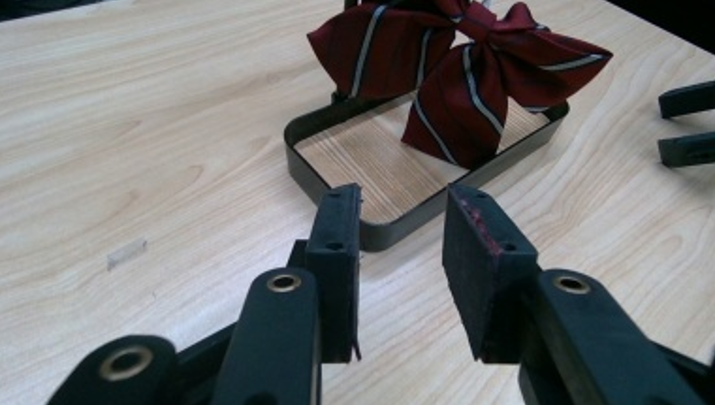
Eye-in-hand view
[request] I want the one farther from the camera, the striped maroon bow at (463, 64) or the point at (145, 64).
[reply] point at (145, 64)
[request] Which has the lower depth value, the point at (668, 294) or the point at (640, 181)?
[reply] point at (668, 294)
[request] Which object lies further away from the lens, the point at (61, 144) or the point at (36, 23)?
[reply] point at (36, 23)
[request] How far does the camera sit from the point at (143, 89)? Report lengths in m. No need to be exact. Digits only.
[reply] 0.31
[request] how far the point at (668, 294) from the point at (61, 144)
Report lengths in m. No need to be exact. Digits only.
[reply] 0.40
